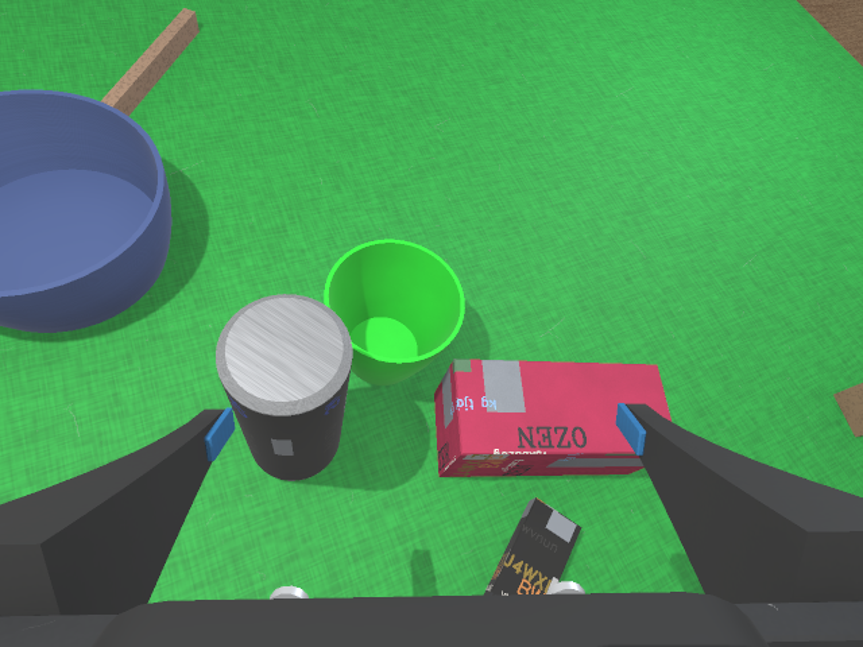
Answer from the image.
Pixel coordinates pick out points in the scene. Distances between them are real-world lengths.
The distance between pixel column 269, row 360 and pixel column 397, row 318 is 6.7in.
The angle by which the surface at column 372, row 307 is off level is 75 degrees.
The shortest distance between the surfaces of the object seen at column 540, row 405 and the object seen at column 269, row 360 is 2.4in.
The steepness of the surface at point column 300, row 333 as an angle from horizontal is 0 degrees.
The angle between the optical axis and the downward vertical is 29 degrees.
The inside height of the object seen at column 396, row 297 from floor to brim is 2.7in.
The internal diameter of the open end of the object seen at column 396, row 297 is 2.9in.
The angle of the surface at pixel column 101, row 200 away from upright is 90 degrees.
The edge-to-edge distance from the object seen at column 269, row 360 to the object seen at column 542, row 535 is 4.5in.
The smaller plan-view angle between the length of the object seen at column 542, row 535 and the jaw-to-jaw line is 58 degrees.
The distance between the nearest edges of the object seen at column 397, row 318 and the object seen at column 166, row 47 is 8.7in.
